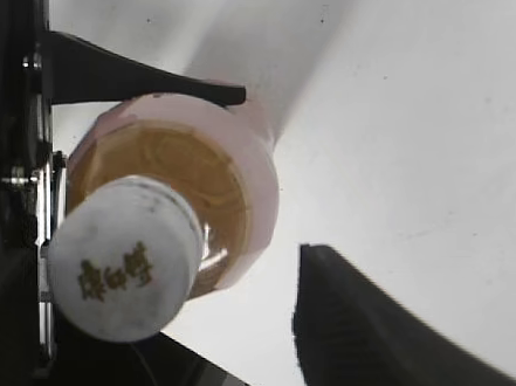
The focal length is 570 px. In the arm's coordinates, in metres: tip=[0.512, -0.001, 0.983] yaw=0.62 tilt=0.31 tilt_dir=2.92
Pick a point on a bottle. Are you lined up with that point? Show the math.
Bottle: at (195, 169)
Going straight down, the gripper lands at: (168, 290)
Offset right in the picture ≈ 0.002 m
Offset up in the picture ≈ 0.020 m
Picture right, in the arm's axes = (cos(yaw), sin(yaw)) = (cos(0.62), sin(0.62)) = (0.814, 0.581)
Picture up, in the arm's axes = (-sin(yaw), cos(yaw)) = (-0.581, 0.814)
Move = offset right * picture right + offset up * picture up = 0.002 * (0.814, 0.581) + 0.020 * (-0.581, 0.814) = (-0.010, 0.017) m
Goal = tip + move = (0.512, -0.001) + (-0.010, 0.017) = (0.502, 0.016) m
Length of the move = sqrt((-0.010)^2 + 0.017^2) = 0.01972 m
Lined up (within 0.02 m)? 0.01972 < 0.02, so yes
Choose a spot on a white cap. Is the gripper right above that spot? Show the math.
White cap: at (125, 253)
Going straight down, the gripper lands at: (168, 290)
Offset right in the picture ≈ -0.006 m
Offset up in the picture ≈ 0.012 m
Picture right, in the arm's axes = (cos(yaw), sin(yaw)) = (cos(0.62), sin(0.62)) = (0.814, 0.581)
Picture up, in the arm's axes = (-sin(yaw), cos(yaw)) = (-0.581, 0.814)
Move = offset right * picture right + offset up * picture up = -0.006 * (0.814, 0.581) + 0.012 * (-0.581, 0.814) = (-0.012, 0.006) m
Goal = tip + move = (0.512, -0.001) + (-0.012, 0.006) = (0.500, 0.005) m
Length of the move = sqrt((-0.012)^2 + 0.006^2) = 0.013 m
Lined up (within 0.02 m)? 0.013 < 0.02, so yes
